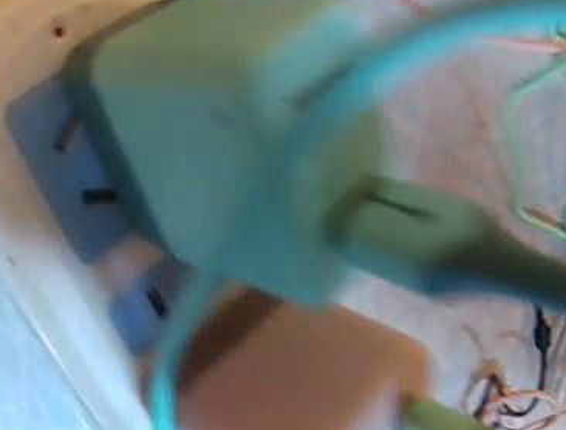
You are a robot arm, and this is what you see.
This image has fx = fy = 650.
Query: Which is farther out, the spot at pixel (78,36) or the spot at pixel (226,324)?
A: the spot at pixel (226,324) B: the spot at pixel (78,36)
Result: A: the spot at pixel (226,324)
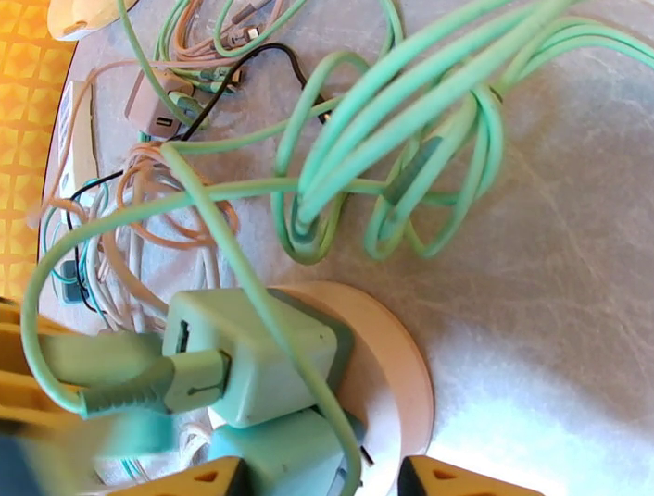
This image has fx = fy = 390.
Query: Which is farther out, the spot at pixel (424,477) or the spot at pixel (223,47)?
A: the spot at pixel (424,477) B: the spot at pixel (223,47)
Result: B: the spot at pixel (223,47)
